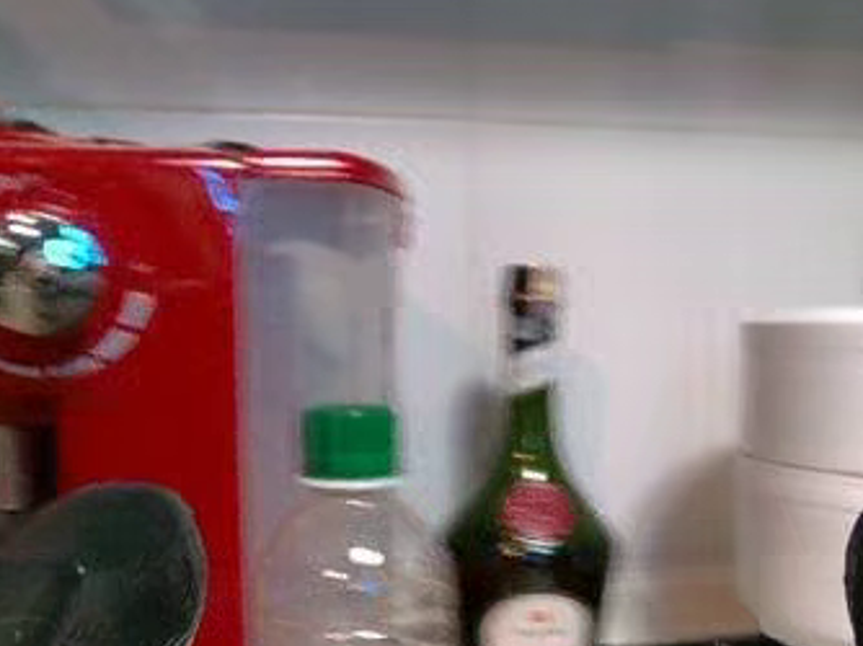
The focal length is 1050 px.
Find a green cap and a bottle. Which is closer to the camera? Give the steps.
Green cap: pixel (344, 443), depth ≈ 28.7 cm
Bottle: pixel (528, 546), depth ≈ 55.5 cm
Depths: 28.7 < 55.5
Answer: green cap
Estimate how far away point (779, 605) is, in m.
0.52
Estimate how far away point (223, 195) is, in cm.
39.7
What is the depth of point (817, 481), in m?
0.49
